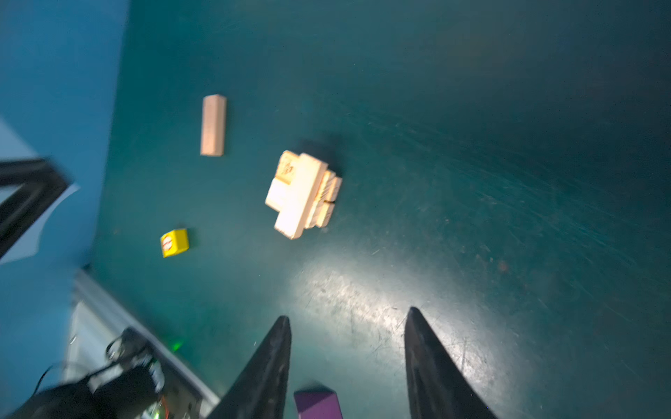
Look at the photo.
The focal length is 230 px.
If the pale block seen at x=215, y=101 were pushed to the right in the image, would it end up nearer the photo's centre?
yes
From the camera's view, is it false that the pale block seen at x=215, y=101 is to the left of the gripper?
no
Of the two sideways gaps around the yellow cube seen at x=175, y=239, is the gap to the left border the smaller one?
yes
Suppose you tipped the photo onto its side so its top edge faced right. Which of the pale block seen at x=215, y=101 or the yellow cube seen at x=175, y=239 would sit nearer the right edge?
the pale block
